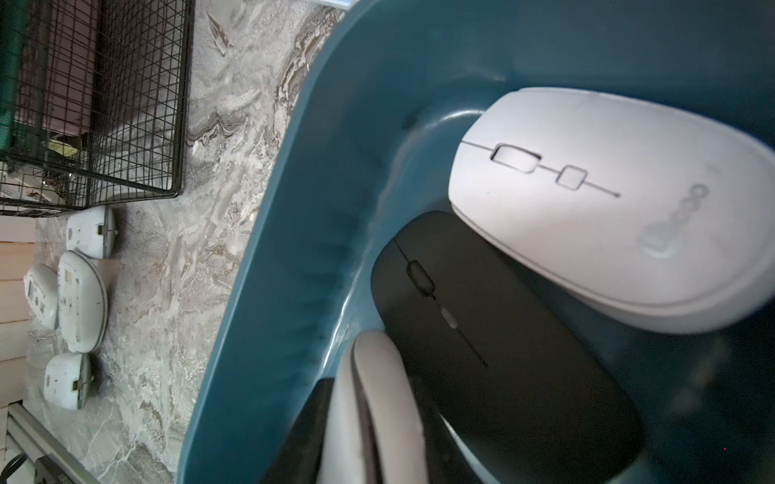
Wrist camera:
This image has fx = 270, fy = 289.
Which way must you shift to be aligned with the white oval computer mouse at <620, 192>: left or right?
For alignment with the white oval computer mouse at <620, 192>, the direction of travel is right.

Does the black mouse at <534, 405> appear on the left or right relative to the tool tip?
With the gripper as reference, the black mouse at <534, 405> sits to the right.

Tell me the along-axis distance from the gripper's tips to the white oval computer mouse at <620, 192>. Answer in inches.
Counting only the direction the gripper points, the white oval computer mouse at <620, 192> is ahead of the jaw tips by 0.7 in.

